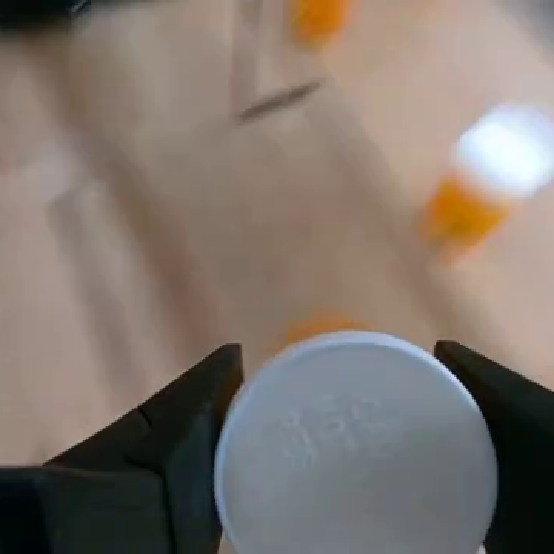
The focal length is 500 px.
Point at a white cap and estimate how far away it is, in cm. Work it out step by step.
Pixel: (357, 460)
Edge pixels: (219, 443), (491, 443)
Size in the image = 491 - 219 = 272 px
Physical size ≈ 4.1 cm
Distance = focal length · physical size / size in the image = 500 · 4.1 / 272 = 7.5 cm
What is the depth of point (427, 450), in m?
0.074
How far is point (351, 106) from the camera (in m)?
0.509
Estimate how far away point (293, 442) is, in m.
0.073
